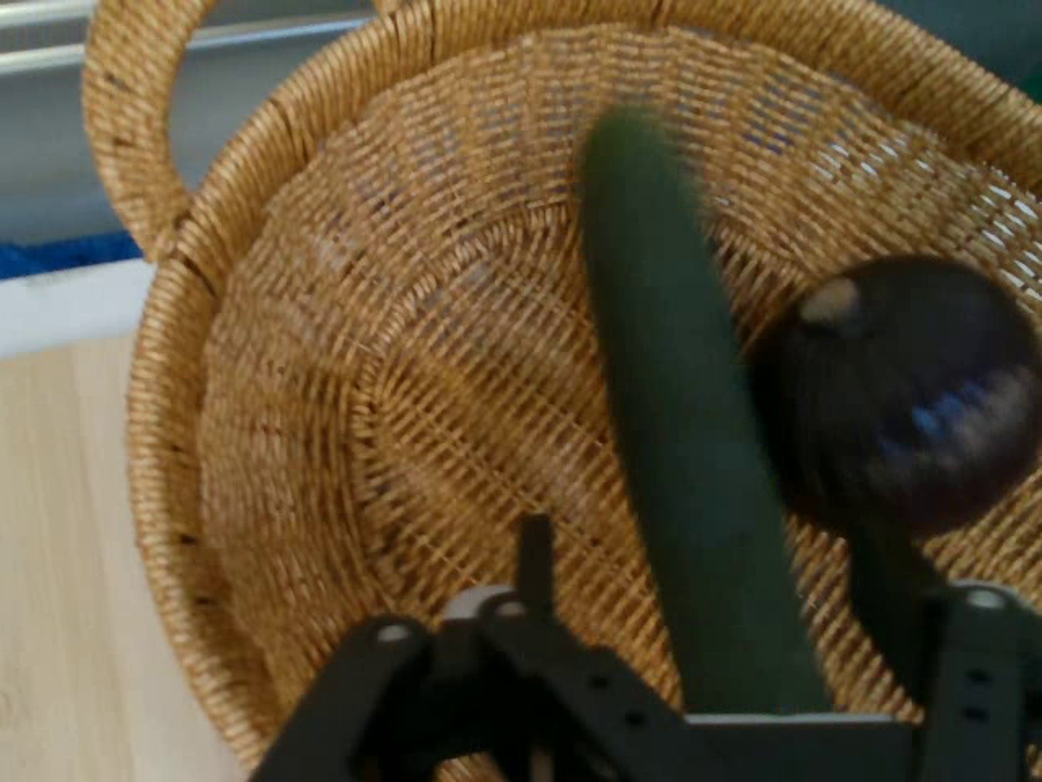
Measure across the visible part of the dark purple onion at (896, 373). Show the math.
Physical span ≈ 7.5 cm
Edge pixels: (860, 264), (948, 530)
Span in pixels = √((948 − 860)² + (530 − 264)²) = 280 px
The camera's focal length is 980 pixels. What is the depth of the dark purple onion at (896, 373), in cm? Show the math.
Depth = focal length × physical span / span in pixels = 980 × 7.5 / 280 = 26.2 cm
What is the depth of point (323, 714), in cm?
11.4
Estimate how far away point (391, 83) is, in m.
0.292
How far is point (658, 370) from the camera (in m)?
0.265
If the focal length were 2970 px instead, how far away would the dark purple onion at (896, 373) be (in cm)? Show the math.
Depth = focal length × physical span / span in pixels = 2970 × 7.5 / 280 = 79.6 cm
